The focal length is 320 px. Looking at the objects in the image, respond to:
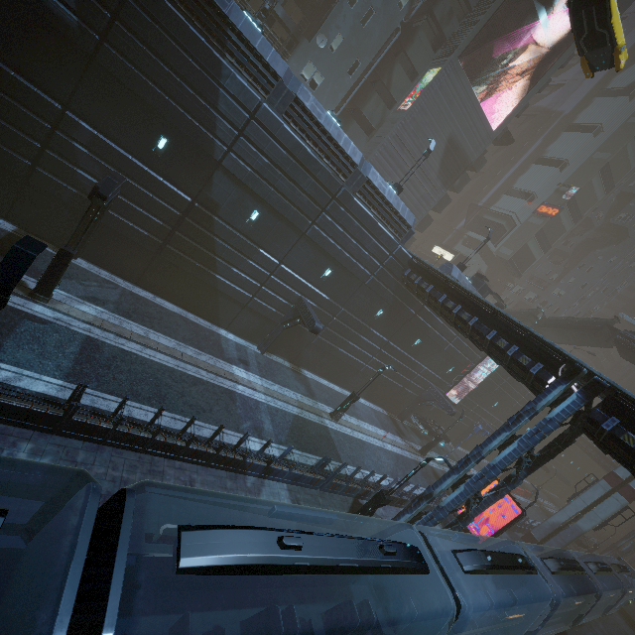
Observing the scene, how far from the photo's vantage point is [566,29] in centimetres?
3228

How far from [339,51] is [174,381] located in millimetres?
28240

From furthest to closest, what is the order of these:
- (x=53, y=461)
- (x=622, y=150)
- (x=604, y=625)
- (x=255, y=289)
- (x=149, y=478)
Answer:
(x=622, y=150), (x=604, y=625), (x=255, y=289), (x=149, y=478), (x=53, y=461)

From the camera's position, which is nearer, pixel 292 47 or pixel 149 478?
pixel 149 478

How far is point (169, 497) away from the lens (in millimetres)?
10016

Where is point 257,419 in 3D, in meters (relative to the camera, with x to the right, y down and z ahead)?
(-3.08, 5.22, 16.28)

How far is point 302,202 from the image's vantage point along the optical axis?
60.6ft

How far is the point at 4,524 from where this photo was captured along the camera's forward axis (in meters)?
7.04

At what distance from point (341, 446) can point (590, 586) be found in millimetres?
14846

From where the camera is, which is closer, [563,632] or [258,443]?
[258,443]

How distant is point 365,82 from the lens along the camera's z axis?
1133 inches

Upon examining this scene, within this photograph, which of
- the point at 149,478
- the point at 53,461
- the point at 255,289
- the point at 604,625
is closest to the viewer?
the point at 53,461

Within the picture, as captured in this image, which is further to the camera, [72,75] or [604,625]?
[604,625]

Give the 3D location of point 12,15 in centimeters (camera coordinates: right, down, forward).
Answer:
(-1134, -1123, 1180)

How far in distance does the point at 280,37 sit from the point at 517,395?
43691mm

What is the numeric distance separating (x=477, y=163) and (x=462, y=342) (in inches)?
853

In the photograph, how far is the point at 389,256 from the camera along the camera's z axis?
22.4m

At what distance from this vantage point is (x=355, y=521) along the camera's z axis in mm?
14328

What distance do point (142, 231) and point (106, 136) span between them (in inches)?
172

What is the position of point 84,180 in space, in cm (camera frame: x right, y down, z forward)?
(-1085, -641, 1481)

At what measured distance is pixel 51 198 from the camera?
1496 cm

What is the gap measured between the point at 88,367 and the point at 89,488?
913 cm

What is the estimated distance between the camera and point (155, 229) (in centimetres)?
1681
